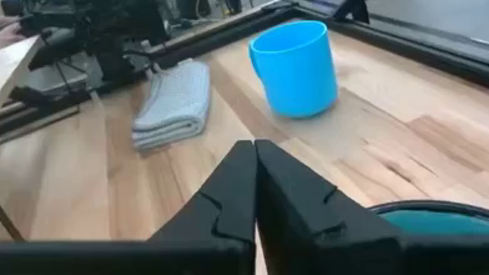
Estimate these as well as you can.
Which horizontal direction in the frame leads the grey cloth at (170,119) to the blue mug at (290,50)?
Answer: Right
with the blue mug at (290,50) as reference, is the grey cloth at (170,119) up or down in the image
Answer: Down
